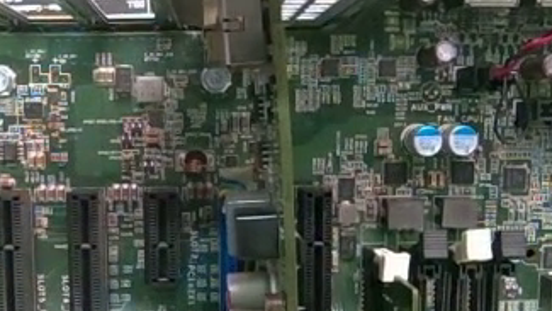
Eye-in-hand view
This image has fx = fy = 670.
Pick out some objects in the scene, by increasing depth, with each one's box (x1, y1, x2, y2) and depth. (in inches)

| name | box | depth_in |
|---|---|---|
| black expansion slot | [143, 187, 182, 286] | 6.9 |
| silver capacitor | [401, 124, 443, 158] | 7.0 |

